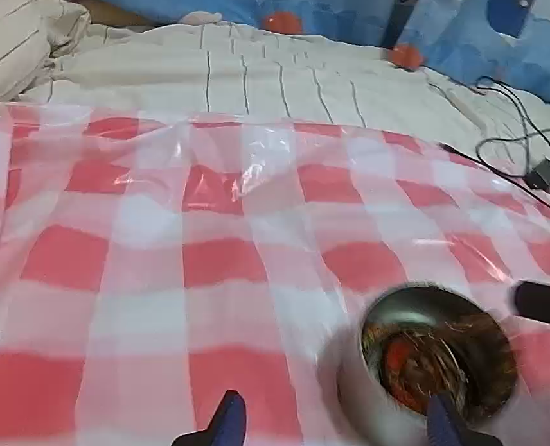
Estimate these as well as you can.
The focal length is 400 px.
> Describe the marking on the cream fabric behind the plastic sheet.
thin dark stripes
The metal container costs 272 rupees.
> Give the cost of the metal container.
272 rupees
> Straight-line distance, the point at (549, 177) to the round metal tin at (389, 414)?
60.7 cm
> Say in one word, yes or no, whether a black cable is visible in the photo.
Yes
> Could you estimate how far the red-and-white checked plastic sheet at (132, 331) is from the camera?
20.9 cm
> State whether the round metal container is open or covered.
open
